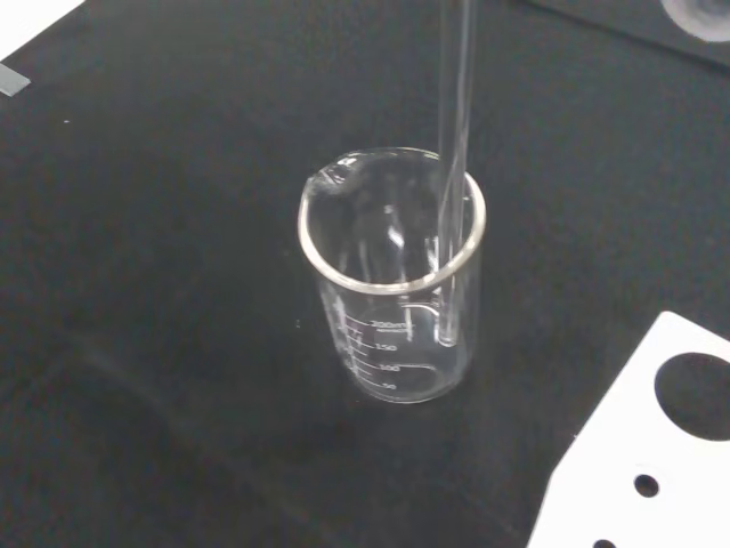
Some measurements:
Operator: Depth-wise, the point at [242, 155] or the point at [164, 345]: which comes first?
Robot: I'd say the point at [164, 345].
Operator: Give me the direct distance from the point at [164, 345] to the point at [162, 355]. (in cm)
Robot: My estimate is 0.6cm.
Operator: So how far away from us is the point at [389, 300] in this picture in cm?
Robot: About 24.4cm from the camera.
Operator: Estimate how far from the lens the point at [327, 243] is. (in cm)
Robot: Roughly 27.7cm from the viewpoint.
